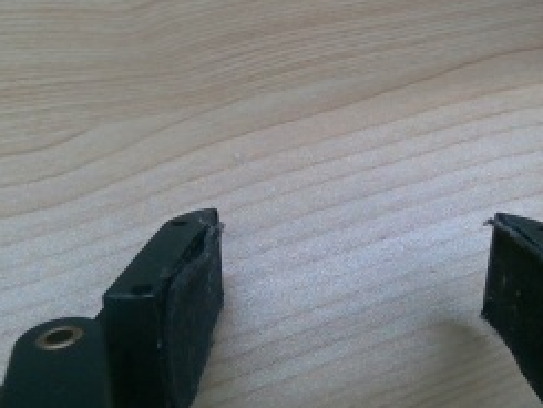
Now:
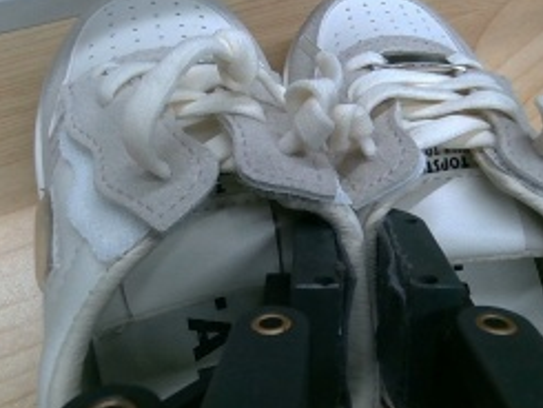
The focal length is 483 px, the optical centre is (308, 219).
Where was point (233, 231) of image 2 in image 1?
out of view
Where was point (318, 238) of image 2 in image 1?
moved
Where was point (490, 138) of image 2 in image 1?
out of view
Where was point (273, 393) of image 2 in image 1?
on the gripper
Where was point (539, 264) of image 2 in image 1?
out of view
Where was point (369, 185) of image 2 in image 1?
out of view
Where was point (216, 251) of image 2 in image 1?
out of view
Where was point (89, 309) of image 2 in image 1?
out of view
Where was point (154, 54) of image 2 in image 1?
out of view
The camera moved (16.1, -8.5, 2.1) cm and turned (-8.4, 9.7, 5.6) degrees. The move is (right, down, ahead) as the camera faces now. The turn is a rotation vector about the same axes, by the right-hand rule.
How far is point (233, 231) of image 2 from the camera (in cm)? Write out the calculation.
Match in image 1: out of view, so can't triangulate
Estimated depth ≈ 8.9 cm
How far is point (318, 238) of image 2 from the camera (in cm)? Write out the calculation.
Match in image 1: it moved, so can't triangulate
Estimated depth ≈ 8.7 cm
